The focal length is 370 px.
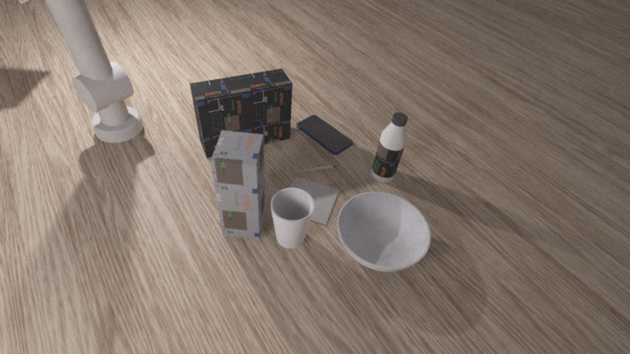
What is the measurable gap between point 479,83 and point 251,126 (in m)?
0.765

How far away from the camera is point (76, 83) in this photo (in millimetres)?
767

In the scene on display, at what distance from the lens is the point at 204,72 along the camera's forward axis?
108.6 cm

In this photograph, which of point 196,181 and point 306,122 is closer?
point 196,181

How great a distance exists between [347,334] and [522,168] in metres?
0.617

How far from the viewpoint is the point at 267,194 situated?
790mm

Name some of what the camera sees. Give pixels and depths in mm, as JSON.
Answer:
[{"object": "phone", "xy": [325, 134], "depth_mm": 928}, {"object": "pencil", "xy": [315, 169], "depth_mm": 843}, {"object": "box", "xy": [240, 183], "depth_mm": 597}]

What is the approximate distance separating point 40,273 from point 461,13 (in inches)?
64.86

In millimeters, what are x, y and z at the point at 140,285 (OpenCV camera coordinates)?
(-295, 183, 629)

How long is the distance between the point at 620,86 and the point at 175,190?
1.425 meters

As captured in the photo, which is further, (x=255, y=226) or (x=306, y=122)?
(x=306, y=122)

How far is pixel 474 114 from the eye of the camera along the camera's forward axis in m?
1.056

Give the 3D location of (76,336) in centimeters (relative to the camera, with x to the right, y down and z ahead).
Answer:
(-36.1, 24.2, 56.5)

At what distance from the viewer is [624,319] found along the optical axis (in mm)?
660

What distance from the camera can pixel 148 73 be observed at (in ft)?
3.477

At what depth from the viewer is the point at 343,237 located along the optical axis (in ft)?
2.280

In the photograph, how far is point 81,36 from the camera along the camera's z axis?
2.315 ft

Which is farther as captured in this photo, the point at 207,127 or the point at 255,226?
the point at 207,127
